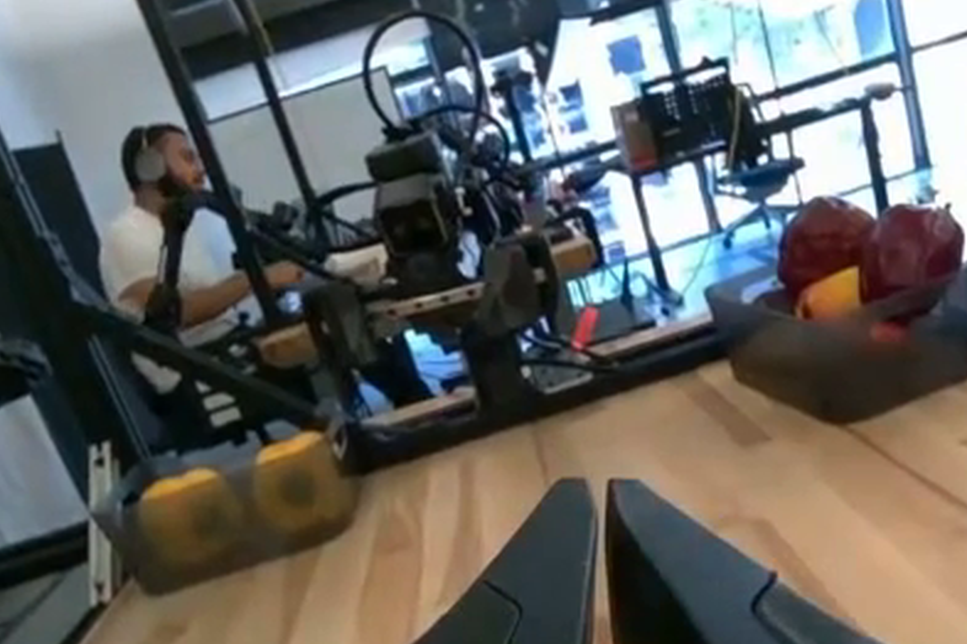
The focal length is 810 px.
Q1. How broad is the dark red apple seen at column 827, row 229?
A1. 7.4 cm

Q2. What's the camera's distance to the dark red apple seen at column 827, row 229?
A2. 60.7 cm

